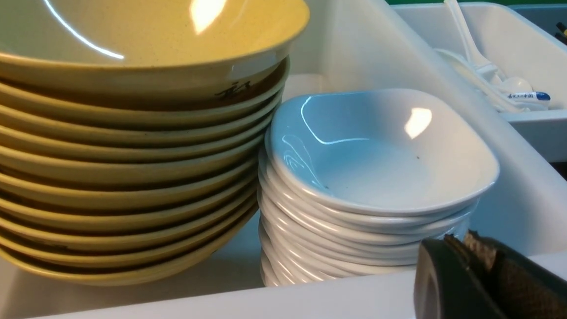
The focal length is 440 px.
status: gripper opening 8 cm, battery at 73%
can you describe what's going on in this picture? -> a stack of yellow bowls sits on the left next to a stack of glossy white dishes, both inside a white bin. behind them on the right is another white container with white spoons in it. something dark pokes into view at the bottom right corner.
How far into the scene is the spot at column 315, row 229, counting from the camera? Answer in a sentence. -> The depth is 25.0 cm.
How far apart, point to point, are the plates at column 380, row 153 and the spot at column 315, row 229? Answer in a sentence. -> It's about 10.8 cm.
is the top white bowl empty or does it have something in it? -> it looks empty, with just some light reflecting off its glossy surface.
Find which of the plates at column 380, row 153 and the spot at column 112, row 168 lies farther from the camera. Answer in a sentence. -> I'd go with the plates at column 380, row 153.
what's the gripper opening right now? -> 8 cm
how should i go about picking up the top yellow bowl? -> grip it gently by the rim and lift straight up so the stack underneath doesn't shift or tip.
